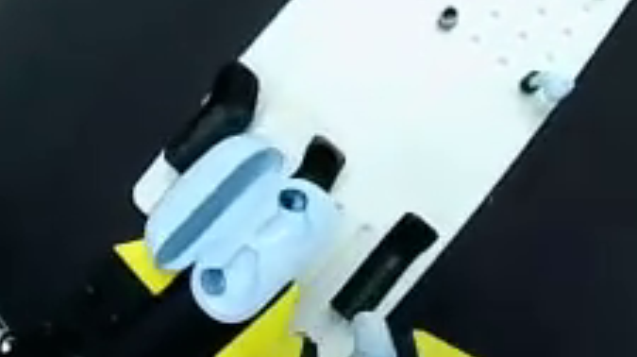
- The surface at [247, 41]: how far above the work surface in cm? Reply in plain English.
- Its height is 0cm.
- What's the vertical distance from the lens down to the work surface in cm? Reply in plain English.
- It's 33cm up.
